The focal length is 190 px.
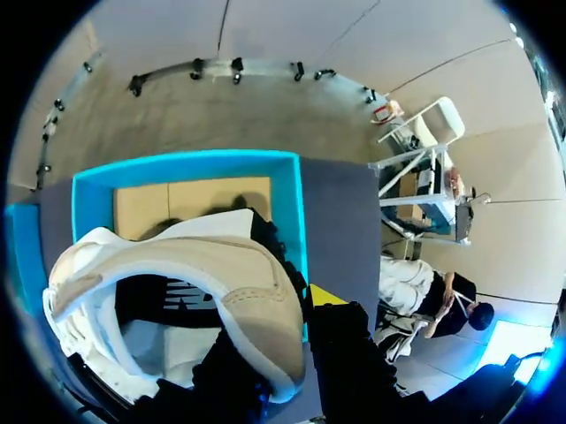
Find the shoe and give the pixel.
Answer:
(238,274)

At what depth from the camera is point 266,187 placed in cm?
37.6

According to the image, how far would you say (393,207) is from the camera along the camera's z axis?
1.203m

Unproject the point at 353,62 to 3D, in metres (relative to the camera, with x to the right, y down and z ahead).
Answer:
(0.494, -1.329, 1.124)

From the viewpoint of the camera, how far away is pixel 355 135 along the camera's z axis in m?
1.468

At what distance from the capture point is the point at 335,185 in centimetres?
45.3

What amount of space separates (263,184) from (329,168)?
0.177m

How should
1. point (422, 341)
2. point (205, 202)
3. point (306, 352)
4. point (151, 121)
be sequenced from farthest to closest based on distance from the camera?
point (422, 341), point (151, 121), point (306, 352), point (205, 202)

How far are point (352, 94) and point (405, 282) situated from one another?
1.710 m

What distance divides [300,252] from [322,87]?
1.635 m

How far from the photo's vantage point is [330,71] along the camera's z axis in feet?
4.180

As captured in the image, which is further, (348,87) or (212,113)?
(348,87)

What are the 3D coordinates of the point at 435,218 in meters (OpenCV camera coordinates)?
(0.964, 0.009, 1.021)

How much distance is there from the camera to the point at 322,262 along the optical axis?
1.429ft

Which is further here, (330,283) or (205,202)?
(330,283)

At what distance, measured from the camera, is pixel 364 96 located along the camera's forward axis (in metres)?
1.547

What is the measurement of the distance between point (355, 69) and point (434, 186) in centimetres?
123.2

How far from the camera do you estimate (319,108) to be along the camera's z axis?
4.374 feet

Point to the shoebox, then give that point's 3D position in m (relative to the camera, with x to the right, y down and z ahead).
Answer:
(287, 199), at (-0.012, -0.028, 0.287)
